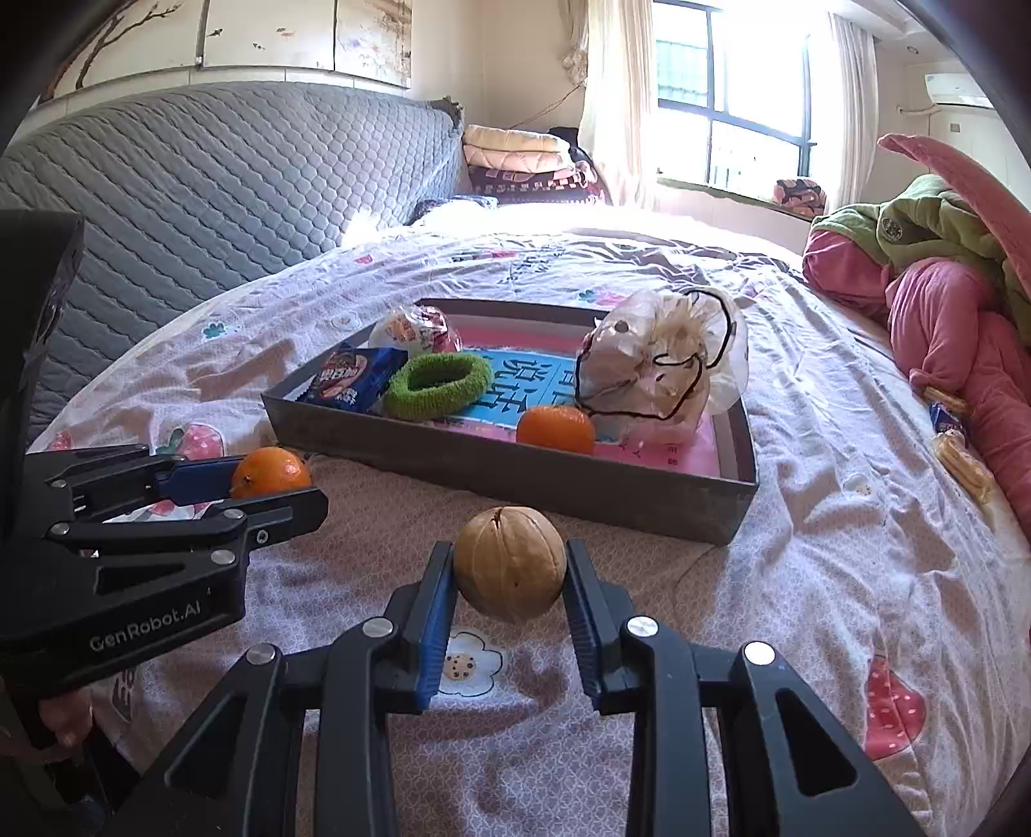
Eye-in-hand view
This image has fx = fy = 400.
true width of the round tan-yellow fruit at (510, 553) - 30 millimetres.
camera depth of the box at (689, 507) - 165 millimetres.
